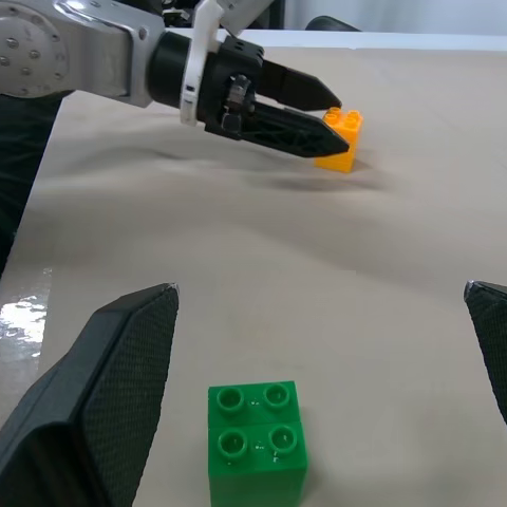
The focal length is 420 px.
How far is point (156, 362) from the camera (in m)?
0.09
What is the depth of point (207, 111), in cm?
27.2
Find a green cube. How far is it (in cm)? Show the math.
Position in the image: (257, 443)
Opposite edges: (208, 443), (305, 443)
Apparent span = 305 - 208 = 97 px
True span ≈ 3.2 cm
Depth = focal length · true span / apparent span = 420 · 3.2 / 97 = 13.9 cm
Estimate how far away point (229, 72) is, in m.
0.27
